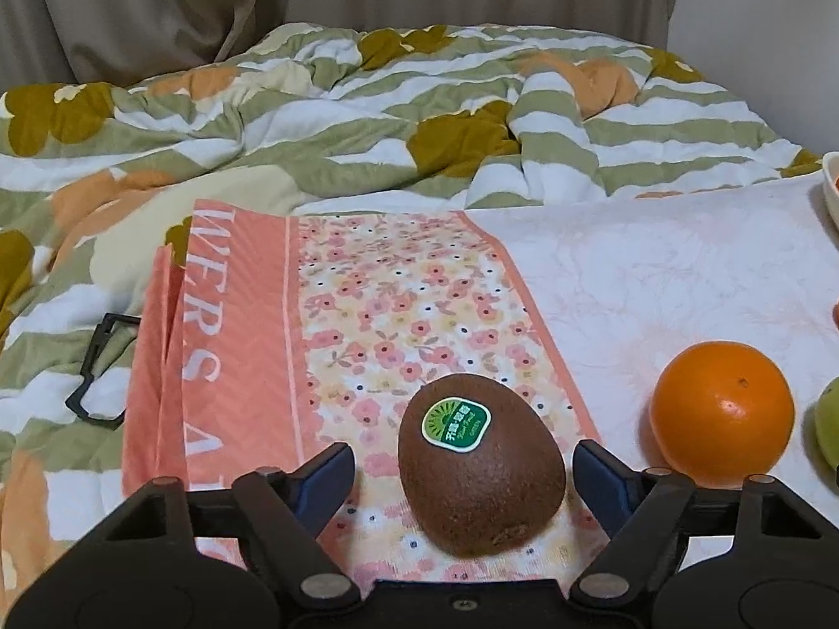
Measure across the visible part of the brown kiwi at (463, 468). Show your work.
Physical size ≈ 5.0 cm
Endpoints: (404, 493), (551, 433)
Apparent size = √((551 − 404)² + (493 − 433)²) = 159 px
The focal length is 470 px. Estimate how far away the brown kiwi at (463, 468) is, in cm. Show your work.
Distance from the camera = focal length × physical size / apparent size = 470 × 5.0 / 159 = 14.8 cm
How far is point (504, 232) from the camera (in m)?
0.27
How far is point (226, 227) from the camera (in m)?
0.25
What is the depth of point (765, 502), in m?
0.08
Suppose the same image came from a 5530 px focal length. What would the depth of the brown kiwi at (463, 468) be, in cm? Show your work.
Distance from the camera = focal length × physical size / apparent size = 5530 × 5.0 / 159 = 173.9 cm
